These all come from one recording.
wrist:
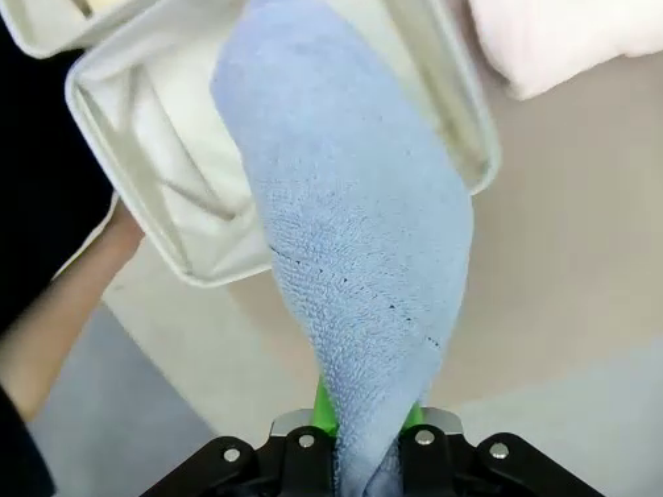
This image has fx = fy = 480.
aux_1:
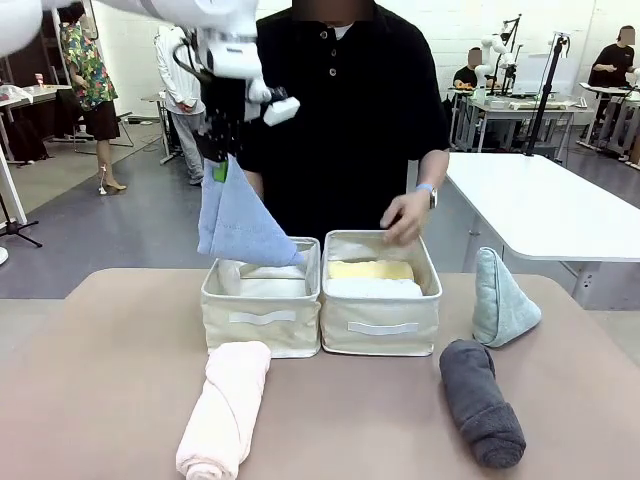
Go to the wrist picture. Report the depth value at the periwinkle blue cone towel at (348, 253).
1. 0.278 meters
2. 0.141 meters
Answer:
2
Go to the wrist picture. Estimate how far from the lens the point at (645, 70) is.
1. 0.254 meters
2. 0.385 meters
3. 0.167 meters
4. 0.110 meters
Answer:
2
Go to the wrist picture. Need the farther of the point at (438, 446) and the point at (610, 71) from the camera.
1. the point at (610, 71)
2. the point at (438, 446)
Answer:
1
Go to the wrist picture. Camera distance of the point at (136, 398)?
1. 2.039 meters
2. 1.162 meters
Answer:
1
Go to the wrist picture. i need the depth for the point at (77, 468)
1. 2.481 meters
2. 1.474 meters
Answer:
1
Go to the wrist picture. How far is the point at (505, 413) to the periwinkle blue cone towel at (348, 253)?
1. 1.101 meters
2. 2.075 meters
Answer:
2
